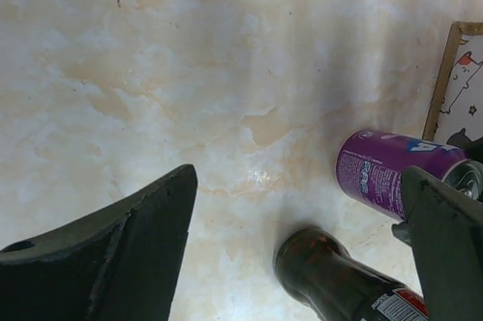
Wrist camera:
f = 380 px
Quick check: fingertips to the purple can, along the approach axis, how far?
roughly 3.4 inches

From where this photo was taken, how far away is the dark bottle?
roughly 8.7 inches

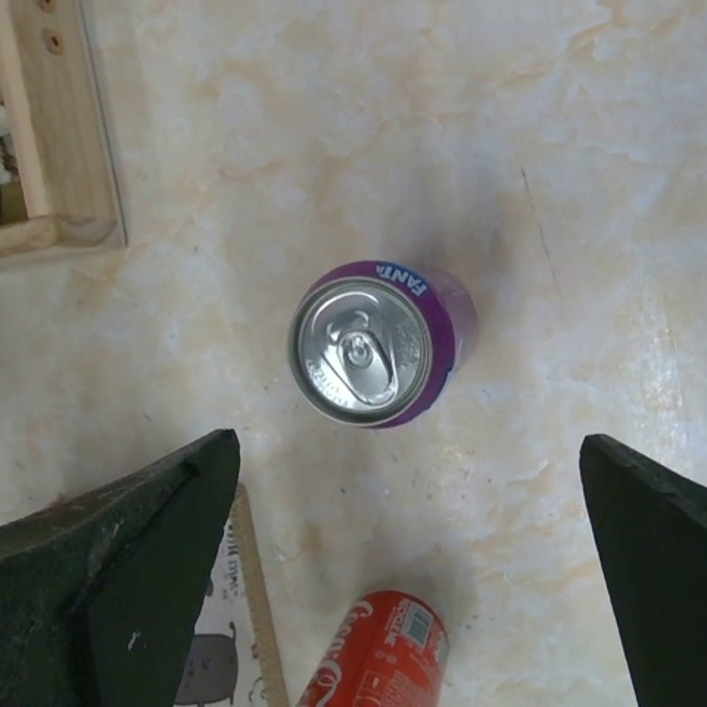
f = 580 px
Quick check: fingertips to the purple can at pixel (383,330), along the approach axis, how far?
roughly 2.4 inches

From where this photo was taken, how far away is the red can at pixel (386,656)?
roughly 11.0 inches

